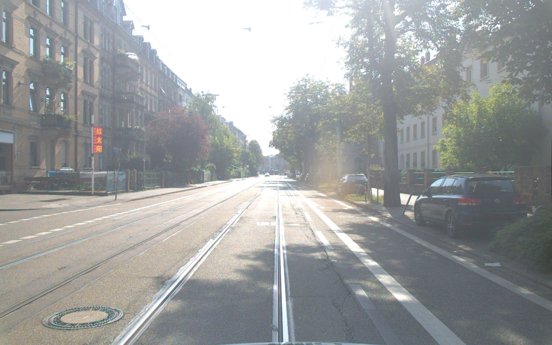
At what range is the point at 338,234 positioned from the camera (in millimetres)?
12665

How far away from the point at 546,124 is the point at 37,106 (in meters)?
33.1

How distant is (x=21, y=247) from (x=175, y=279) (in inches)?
205

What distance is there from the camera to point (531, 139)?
2604cm

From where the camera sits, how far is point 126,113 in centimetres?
5202

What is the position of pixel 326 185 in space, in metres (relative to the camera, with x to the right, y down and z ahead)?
(4.48, 1.49, 45.10)

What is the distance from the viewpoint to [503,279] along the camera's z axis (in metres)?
7.45

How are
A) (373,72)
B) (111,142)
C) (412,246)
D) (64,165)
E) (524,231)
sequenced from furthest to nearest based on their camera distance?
(111,142), (64,165), (373,72), (412,246), (524,231)

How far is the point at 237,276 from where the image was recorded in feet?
23.8

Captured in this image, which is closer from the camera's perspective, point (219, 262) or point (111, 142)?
point (219, 262)

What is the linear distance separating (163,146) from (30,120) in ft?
70.9

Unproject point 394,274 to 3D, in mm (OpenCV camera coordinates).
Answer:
(1865, 1643, 7637)

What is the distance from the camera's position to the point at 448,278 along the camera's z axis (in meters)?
7.44

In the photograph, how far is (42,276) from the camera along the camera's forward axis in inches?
288

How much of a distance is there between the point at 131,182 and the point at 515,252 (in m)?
31.4

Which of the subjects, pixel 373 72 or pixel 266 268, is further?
pixel 373 72

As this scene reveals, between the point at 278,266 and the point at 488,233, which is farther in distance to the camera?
the point at 488,233

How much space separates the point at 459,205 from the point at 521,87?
3.36 metres

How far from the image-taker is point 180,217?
17.7 meters

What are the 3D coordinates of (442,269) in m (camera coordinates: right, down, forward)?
(2.85, 1.67, 8.17)

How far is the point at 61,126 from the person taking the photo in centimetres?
3472

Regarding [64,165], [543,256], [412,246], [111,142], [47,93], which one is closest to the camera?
[543,256]

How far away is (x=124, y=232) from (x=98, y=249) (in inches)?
130
